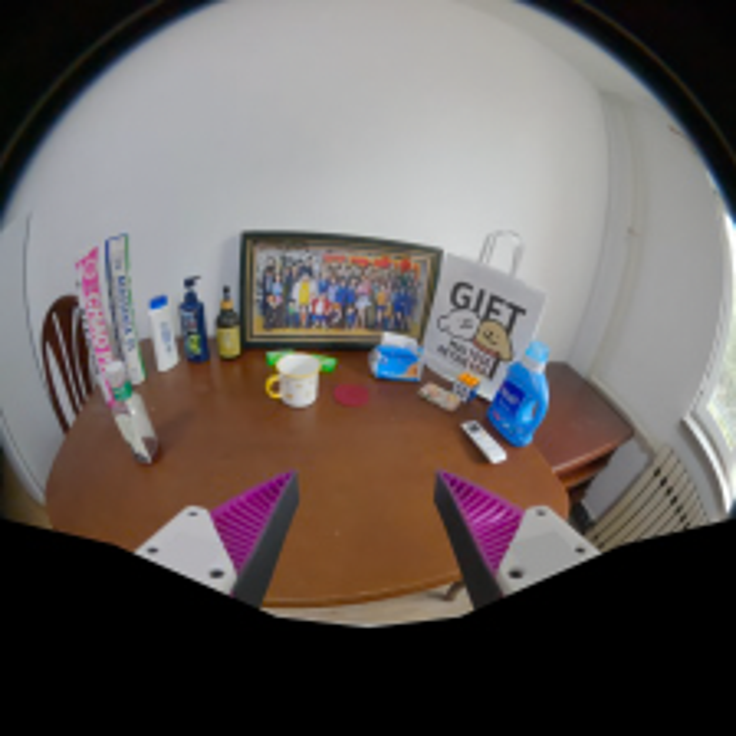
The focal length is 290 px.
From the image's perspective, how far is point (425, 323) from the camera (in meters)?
0.91

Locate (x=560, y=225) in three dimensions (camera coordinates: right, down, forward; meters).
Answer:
(0.820, -0.609, 0.912)

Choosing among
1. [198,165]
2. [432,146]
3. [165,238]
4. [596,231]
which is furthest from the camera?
[596,231]

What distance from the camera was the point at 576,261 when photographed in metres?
1.03

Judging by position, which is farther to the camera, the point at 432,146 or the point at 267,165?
the point at 432,146

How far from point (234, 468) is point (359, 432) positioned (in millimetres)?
265

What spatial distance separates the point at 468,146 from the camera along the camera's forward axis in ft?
2.28

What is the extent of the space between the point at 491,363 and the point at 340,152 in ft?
2.40

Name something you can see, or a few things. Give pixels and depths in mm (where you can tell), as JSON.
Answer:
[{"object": "white cap", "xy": [537, 356], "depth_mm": 552}, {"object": "yellowish-white mug", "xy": [297, 379], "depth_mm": 578}, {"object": "chair", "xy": [70, 356]}, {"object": "round wooden table", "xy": [330, 478], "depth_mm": 480}, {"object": "tall box", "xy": [123, 307]}, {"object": "remote", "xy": [484, 438], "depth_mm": 602}]

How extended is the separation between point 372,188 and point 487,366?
0.61 meters

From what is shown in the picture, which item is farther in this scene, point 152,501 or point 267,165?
point 267,165

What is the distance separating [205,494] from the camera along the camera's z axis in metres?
0.39

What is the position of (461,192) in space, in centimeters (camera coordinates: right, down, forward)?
(30.3, -57.5, 78.4)

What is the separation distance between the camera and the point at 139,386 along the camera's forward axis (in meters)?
0.56

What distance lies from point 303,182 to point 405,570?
0.92 meters

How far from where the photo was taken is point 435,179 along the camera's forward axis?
74.8 centimetres

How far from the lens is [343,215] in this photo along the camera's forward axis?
758mm

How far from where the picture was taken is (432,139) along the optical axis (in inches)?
26.35
